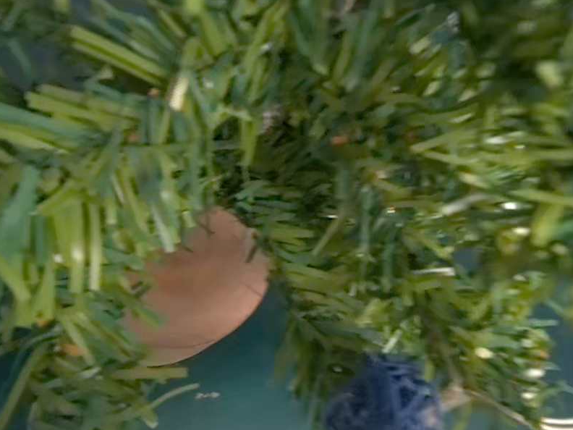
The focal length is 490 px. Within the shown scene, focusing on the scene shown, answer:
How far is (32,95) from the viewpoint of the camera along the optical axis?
0.346ft

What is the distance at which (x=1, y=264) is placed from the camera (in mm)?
96

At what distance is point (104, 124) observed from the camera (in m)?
0.110

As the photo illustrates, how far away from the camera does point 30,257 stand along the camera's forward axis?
9.9 cm

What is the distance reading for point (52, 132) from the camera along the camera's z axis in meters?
0.106

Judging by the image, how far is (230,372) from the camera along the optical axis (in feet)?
0.961

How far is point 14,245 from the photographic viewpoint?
0.321ft

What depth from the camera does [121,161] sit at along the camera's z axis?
0.109 metres
